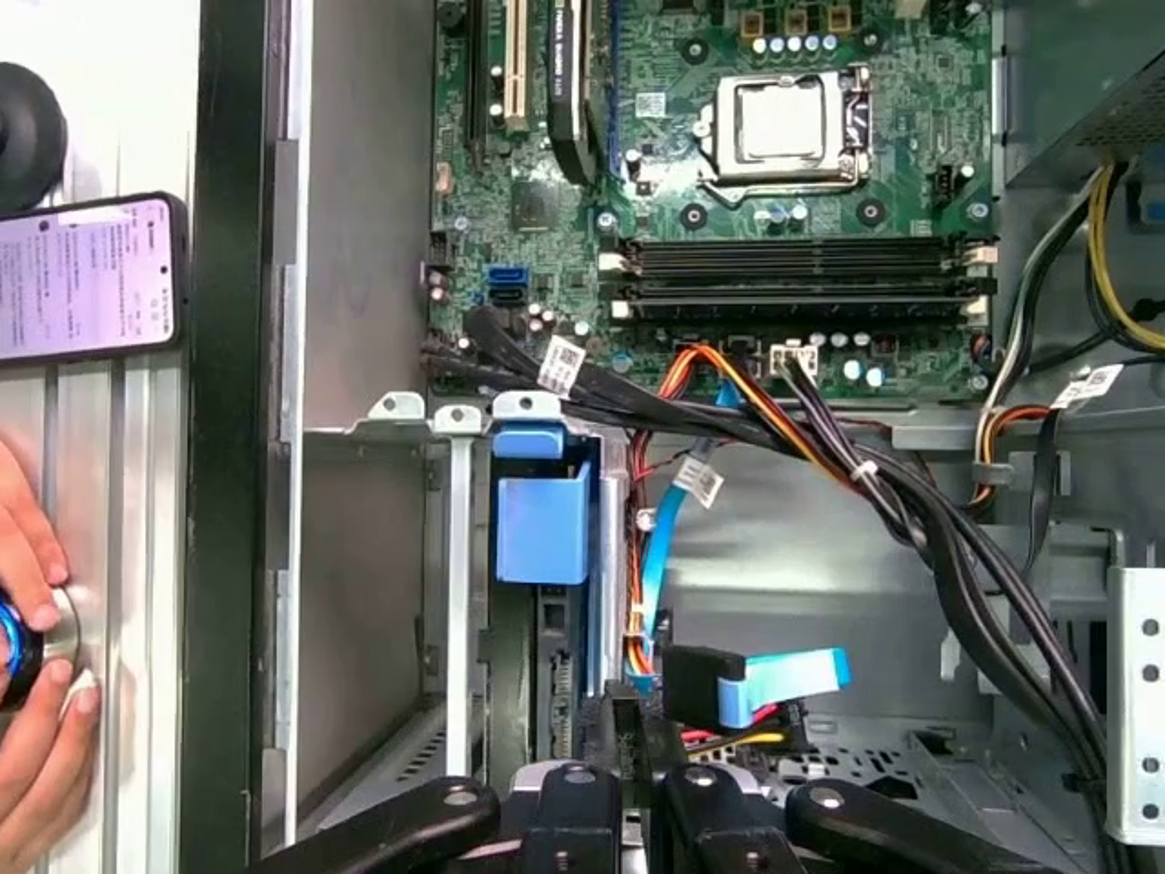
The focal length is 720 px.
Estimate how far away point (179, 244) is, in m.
0.360
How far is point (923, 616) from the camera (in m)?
0.318
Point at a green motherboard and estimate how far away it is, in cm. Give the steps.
Location: (896, 71)
Edges: (434, 200), (992, 200)
Apparent size = 992 - 434 = 558 px
Actual size: about 24.3 cm
Distance = focal length * actual size / apparent size = 720 * 24.3 / 558 = 31.4 cm
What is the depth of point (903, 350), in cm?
30.4
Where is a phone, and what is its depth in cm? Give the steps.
Location: (95, 272)
Edges: (87, 203), (98, 356)
Apparent size = sqrt((98 - 87)^2 + (356 - 203)^2) = 153 px
Actual size: about 7.9 cm
Distance = focal length * actual size / apparent size = 720 * 7.9 / 153 = 37.2 cm
